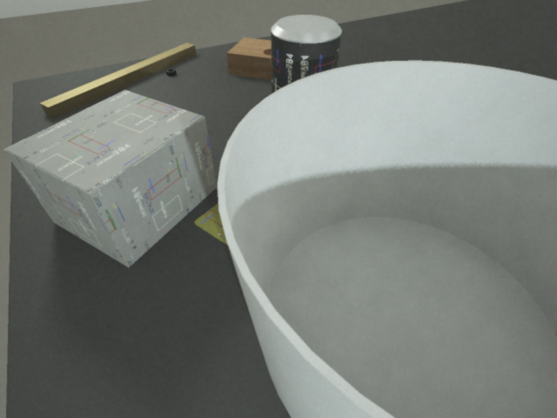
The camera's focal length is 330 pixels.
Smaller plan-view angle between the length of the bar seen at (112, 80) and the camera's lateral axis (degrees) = 57°
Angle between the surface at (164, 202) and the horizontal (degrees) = 90°
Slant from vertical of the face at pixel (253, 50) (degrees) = 90°
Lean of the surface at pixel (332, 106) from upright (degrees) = 5°
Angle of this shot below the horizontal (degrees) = 45°
